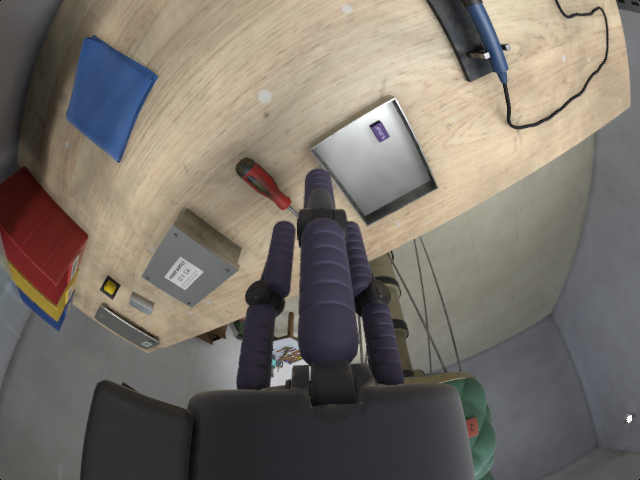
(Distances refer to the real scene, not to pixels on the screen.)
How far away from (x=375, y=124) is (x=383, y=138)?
0.017 meters

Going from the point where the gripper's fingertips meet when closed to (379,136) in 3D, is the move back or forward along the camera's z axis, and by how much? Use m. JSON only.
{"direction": "forward", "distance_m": 0.096}

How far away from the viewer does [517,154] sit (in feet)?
0.783

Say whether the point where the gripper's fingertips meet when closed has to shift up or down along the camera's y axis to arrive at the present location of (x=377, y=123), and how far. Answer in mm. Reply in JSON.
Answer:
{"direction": "up", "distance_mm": 110}

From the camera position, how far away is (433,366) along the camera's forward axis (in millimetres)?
3258

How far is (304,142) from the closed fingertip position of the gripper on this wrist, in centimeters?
14.8

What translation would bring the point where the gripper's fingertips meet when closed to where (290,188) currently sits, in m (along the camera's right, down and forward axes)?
(-0.034, -0.054, 0.148)

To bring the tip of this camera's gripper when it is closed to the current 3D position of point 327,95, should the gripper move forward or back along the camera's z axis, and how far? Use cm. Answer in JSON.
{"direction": "forward", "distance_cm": 7.8}

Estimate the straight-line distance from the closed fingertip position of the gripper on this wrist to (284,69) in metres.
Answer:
0.170

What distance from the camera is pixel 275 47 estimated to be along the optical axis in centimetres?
17.4

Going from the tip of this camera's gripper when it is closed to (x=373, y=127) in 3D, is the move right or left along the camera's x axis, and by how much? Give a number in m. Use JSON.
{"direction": "right", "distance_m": 0.055}

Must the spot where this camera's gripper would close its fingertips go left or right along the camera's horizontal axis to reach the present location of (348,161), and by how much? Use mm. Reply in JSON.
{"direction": "right", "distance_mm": 33}

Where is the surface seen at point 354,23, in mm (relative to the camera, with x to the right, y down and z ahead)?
(32, -201, 158)

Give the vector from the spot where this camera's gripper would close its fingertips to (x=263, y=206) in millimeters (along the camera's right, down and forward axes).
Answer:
(-70, -35, 164)

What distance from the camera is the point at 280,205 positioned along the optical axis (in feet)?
0.893

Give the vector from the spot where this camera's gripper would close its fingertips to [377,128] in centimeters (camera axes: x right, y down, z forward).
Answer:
(5.9, -10.5, 9.0)

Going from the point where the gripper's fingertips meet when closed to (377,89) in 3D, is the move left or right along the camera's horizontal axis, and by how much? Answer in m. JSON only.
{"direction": "right", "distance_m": 0.059}

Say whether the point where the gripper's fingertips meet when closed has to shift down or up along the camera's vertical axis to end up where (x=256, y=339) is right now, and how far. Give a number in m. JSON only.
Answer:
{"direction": "down", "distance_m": 0.048}
